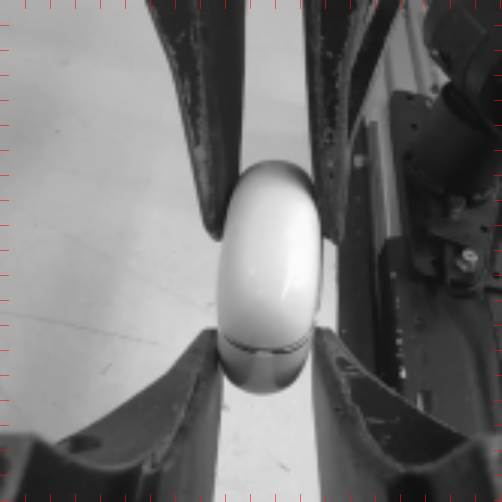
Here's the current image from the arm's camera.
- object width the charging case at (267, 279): 0.9 in
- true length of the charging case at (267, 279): 2.1 in
